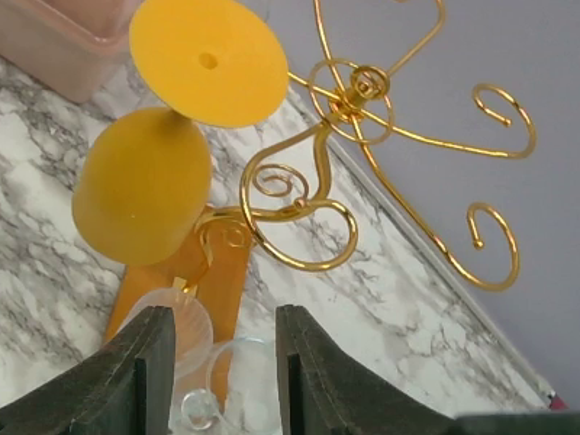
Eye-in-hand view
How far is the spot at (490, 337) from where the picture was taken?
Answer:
approximately 768 millimeters
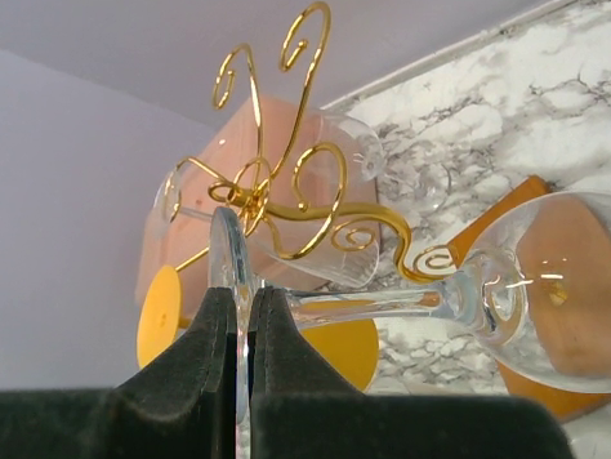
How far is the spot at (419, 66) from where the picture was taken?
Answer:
approximately 741 millimeters
